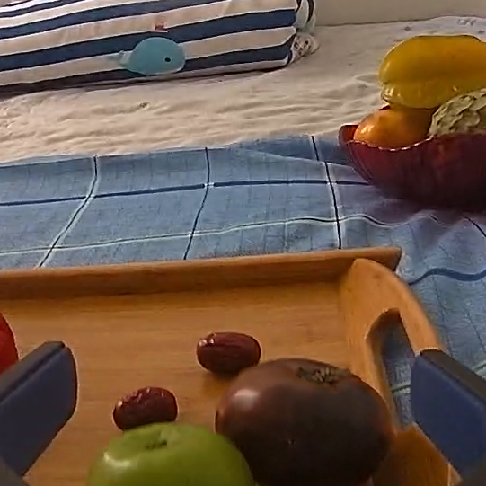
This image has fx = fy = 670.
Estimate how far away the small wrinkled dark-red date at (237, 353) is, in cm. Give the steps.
True size ≈ 3.1 cm
Endpoints: (196, 353), (260, 353)
Size in the image = 260 − 196 = 64 px
Distance = focal length × true size / size in the image = 670 × 3.1 / 64 = 32.5 cm
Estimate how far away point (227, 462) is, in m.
0.20
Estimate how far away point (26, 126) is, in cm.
93.0
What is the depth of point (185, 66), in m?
1.12
